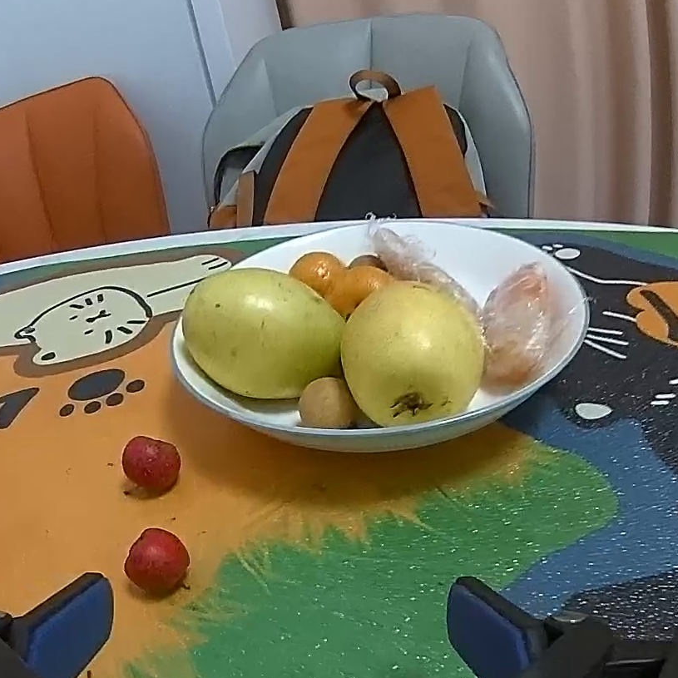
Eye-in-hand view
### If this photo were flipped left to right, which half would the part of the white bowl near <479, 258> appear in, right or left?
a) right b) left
b) left

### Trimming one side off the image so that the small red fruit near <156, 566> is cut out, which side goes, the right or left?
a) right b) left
b) left

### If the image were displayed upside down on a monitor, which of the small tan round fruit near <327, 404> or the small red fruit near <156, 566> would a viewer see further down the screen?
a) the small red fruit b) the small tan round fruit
b) the small tan round fruit

